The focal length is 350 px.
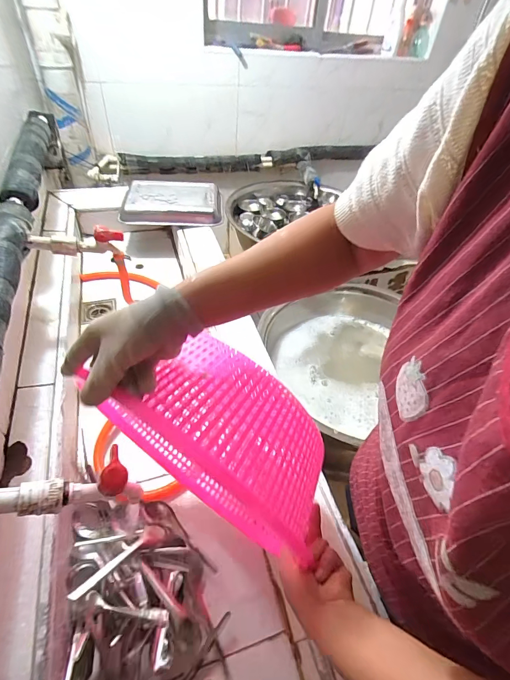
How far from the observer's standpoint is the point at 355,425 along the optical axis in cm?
111.0

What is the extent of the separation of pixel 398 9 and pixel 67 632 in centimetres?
228.9

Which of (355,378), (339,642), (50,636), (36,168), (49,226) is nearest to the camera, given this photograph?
(339,642)

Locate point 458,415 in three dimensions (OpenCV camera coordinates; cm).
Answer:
(11.9, 4.4, 20.5)

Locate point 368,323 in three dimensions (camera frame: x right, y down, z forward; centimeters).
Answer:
(47.1, -7.0, 145.0)

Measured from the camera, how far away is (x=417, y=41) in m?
1.56

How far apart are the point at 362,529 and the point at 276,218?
53.73 inches

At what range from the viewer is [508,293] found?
0.18 m

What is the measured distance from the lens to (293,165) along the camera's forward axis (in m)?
1.82

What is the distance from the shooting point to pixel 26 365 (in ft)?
2.24

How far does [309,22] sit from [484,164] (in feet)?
6.04

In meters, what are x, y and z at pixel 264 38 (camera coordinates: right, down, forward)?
(0.037, -1.236, 1.438)

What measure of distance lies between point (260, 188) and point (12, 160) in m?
1.20

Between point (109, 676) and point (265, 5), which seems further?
point (265, 5)

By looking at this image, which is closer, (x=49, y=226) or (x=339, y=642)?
(x=339, y=642)

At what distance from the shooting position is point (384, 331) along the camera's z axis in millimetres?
1429

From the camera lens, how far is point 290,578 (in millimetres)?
387

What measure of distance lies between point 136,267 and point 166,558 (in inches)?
33.88

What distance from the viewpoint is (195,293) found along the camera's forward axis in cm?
32.8

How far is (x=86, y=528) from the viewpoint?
0.60 m

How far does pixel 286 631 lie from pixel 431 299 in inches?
22.91

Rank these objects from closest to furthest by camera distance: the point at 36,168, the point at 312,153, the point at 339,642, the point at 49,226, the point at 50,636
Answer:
the point at 339,642
the point at 50,636
the point at 36,168
the point at 49,226
the point at 312,153

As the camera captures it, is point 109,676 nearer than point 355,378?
Yes
